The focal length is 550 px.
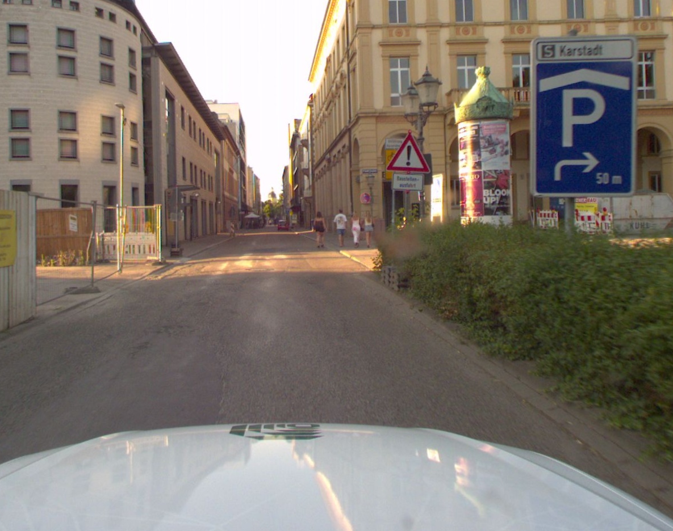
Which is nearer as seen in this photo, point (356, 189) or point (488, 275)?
point (488, 275)

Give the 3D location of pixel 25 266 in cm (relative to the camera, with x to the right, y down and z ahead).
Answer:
(-486, 3, 805)

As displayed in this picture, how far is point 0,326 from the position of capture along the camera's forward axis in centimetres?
730

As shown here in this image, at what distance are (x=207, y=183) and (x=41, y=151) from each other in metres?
29.7

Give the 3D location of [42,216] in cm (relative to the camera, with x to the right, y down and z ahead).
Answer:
(-1048, -169, 1830)

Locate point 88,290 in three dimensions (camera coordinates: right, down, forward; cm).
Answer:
(-550, 56, 1161)

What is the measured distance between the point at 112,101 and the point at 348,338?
71.1 feet

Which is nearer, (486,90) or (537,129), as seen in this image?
(537,129)

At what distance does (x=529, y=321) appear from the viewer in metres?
5.57

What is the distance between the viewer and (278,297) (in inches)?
404

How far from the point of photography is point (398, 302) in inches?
384

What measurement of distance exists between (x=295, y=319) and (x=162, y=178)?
80.8ft

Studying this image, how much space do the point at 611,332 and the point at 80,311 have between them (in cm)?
863

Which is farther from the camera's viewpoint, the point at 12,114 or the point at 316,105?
the point at 316,105

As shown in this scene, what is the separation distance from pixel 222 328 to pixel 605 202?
25.5 m

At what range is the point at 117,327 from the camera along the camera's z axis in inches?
307

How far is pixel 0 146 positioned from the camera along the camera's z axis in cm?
2092

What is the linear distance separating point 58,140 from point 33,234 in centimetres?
1621

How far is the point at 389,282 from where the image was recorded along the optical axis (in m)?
11.2

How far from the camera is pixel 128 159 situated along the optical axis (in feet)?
82.5

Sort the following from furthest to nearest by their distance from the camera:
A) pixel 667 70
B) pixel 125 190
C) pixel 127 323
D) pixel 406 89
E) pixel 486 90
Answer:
pixel 667 70
pixel 125 190
pixel 486 90
pixel 406 89
pixel 127 323

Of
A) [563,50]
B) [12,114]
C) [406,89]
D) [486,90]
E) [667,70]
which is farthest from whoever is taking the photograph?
[667,70]

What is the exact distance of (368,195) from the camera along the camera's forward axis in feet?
103
